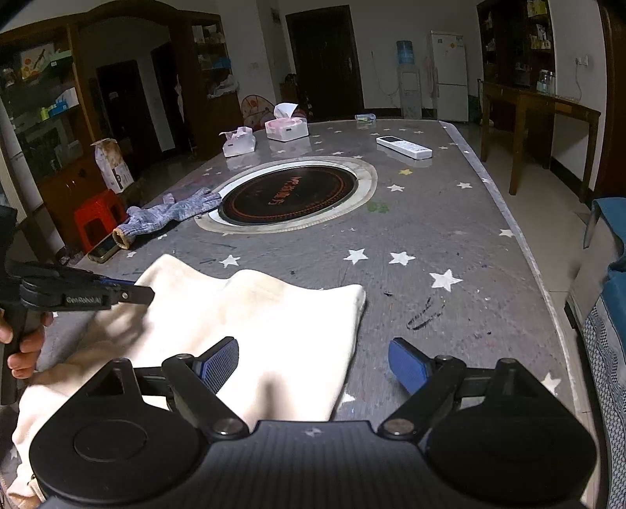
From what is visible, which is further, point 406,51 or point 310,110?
point 310,110

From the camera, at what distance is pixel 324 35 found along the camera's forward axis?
3539 millimetres

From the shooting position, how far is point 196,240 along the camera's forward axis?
1.276 ft

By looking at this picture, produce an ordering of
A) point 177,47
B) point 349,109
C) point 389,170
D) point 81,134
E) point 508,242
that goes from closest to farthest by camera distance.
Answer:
point 508,242, point 389,170, point 81,134, point 177,47, point 349,109

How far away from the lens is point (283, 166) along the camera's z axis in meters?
0.59

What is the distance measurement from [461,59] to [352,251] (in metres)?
4.51

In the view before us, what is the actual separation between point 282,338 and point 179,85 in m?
4.31

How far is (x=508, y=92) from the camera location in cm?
141.0

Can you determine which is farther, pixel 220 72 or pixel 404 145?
pixel 220 72

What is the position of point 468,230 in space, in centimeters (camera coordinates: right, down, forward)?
(18.5, -4.8, 30.7)

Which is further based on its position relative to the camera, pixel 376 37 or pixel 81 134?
pixel 376 37

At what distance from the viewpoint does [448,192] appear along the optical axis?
38.9 cm

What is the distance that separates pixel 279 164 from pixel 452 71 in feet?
13.69

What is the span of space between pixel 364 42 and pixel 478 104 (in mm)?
2024

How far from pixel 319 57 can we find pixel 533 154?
3506mm

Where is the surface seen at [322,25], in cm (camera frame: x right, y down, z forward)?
(16.3, -393.1, 341.6)

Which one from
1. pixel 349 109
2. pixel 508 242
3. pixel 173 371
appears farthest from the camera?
pixel 349 109

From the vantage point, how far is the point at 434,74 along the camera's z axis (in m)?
3.28

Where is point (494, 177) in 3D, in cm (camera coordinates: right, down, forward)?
(151.1, -78.0, 198.8)

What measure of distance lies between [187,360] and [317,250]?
240 mm

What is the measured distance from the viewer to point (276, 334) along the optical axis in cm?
22.2

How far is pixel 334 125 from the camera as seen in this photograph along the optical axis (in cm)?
85.1

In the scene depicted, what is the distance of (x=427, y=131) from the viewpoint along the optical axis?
697 mm
